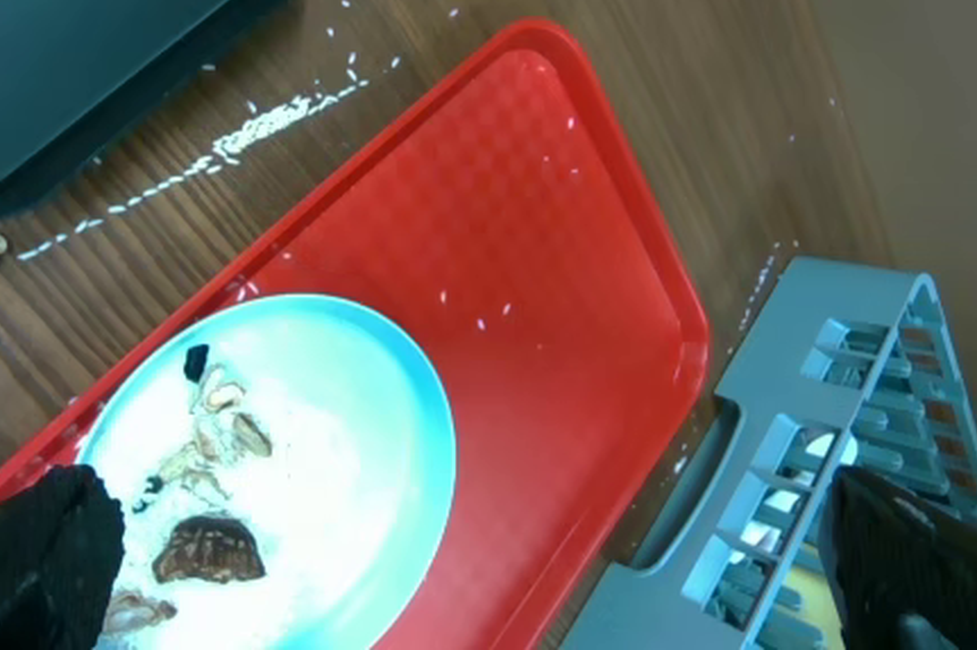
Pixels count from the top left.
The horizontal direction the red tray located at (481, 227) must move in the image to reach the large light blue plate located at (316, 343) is left.
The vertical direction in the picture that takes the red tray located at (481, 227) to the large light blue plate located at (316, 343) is down.
